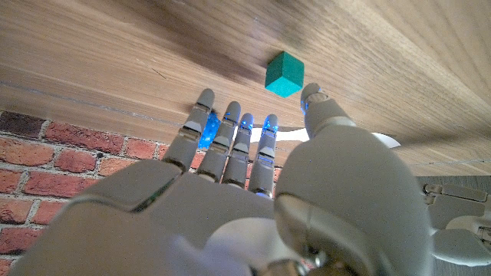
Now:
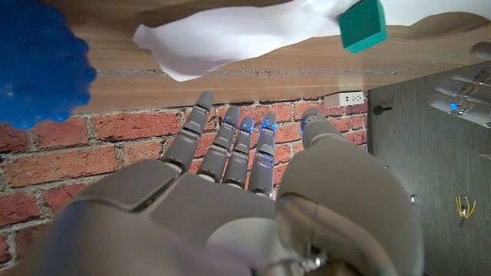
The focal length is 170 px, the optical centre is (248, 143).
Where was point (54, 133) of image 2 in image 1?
[137, 149]
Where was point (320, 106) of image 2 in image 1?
hidden
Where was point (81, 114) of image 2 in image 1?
[155, 142]
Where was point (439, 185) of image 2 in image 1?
out of view
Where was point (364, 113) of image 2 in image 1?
hidden
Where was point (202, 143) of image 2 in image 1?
hidden
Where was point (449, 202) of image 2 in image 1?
out of view
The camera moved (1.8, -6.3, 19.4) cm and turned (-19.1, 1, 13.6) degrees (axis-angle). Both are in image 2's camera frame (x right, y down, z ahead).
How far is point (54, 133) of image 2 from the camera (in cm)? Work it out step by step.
Match in image 1: (137, 149)
Lens distortion: small
With the camera's turn undone = (137, 149) rotated by (19.1, -1, -13.6) degrees = (128, 119)
Parallax in x = 128 - 54 = 74 px
Pixels from centre = 128 - 248 = -120 px
Depth = (focal length × move right - pixels from centre × move ahead) / parallax = (170 × 1.8 - (-120) × 19.4) / 74 = (306 - (-2328)) / 74 = 2634 / 74 = 35.6 cm
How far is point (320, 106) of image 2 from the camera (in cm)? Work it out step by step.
Match in image 1: hidden, so can't triangulate
Depth by eye ≈ 68.9 cm
